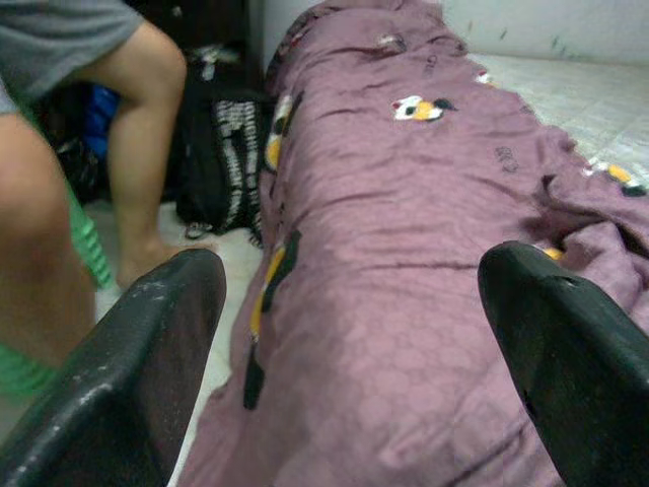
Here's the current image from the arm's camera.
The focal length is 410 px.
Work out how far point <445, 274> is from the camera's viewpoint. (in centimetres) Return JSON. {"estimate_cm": 37.4}
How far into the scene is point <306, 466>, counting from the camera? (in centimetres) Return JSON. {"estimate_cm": 27.4}
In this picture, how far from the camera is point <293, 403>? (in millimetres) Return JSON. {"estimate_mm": 327}
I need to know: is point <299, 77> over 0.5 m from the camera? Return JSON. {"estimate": true}
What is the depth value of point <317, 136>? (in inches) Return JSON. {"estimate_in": 26.2}
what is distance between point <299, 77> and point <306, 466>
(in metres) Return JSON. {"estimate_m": 0.846}
